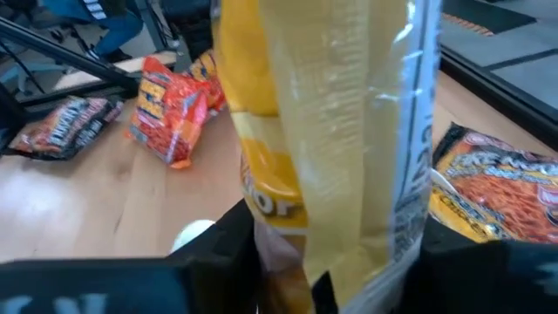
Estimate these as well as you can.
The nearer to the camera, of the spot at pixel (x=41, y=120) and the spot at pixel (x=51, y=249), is the spot at pixel (x=51, y=249).
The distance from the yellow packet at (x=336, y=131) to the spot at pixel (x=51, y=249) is 37.5 cm.
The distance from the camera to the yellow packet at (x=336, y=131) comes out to 5.1 cm.
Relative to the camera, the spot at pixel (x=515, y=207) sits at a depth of 22.9 cm.
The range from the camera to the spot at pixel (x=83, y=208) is 34.2 cm.
